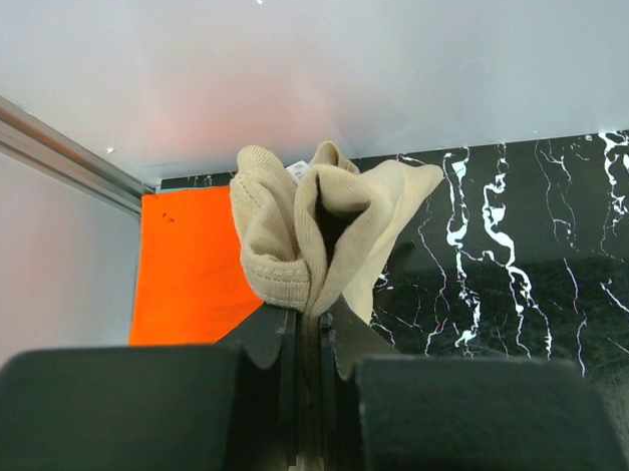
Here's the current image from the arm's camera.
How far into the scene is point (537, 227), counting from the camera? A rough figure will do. around 39 cm
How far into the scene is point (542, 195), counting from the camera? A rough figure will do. around 40 cm
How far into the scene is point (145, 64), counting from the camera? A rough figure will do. around 28 cm
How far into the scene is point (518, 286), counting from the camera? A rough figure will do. around 38 cm
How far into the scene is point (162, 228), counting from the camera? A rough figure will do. around 42 cm
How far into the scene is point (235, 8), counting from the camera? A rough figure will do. around 24 cm
